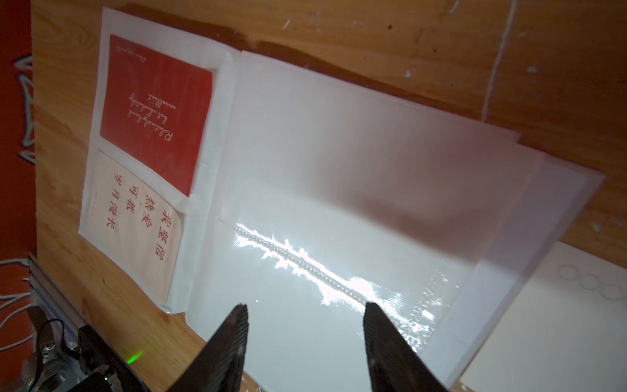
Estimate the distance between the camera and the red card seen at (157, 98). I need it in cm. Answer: About 19.0cm.
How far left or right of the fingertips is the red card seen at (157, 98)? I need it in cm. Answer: 13.1cm to the left.
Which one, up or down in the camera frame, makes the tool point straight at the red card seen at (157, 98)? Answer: Up.
